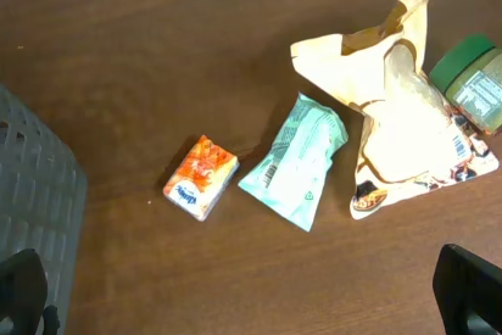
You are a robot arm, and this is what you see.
How big is the gap between the gripper tips and the green lid located at (x=475, y=45), in centimetres? Answer in a sentence.

Right now, the green lid located at (x=475, y=45) is 37.4 cm from the gripper tips.

Estimate the distance between the camera and the jar located at (x=483, y=81). Report lengths in centimetres. Answer in a sentence.

Measured from the camera, the jar located at (x=483, y=81) is 36.1 cm away.

left shift needed to align gripper with the jar located at (x=483, y=81)? (Y/N)

N.

